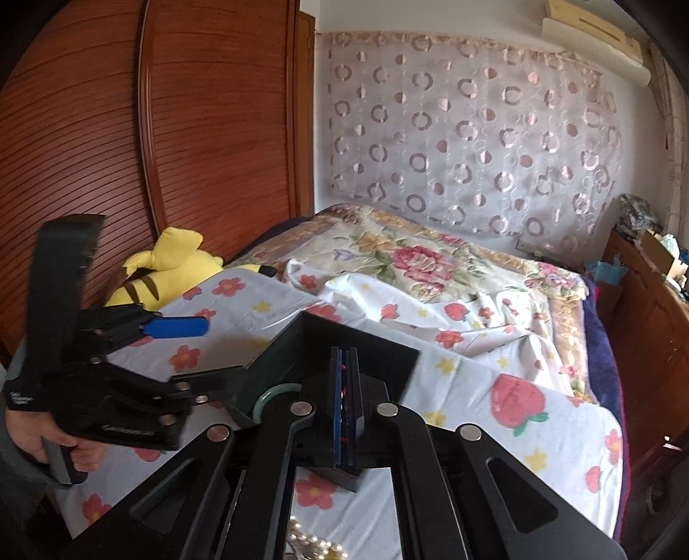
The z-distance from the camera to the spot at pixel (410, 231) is 1.24 m.
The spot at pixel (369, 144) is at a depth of 1.83 m.
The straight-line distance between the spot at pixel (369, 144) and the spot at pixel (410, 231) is 1.04 m.
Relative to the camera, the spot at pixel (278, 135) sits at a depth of 1.03 m.
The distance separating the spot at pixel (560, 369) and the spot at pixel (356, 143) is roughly 2.00 m.
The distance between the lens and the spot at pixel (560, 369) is 0.50 m.
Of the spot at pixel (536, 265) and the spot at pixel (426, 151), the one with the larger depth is the spot at pixel (426, 151).
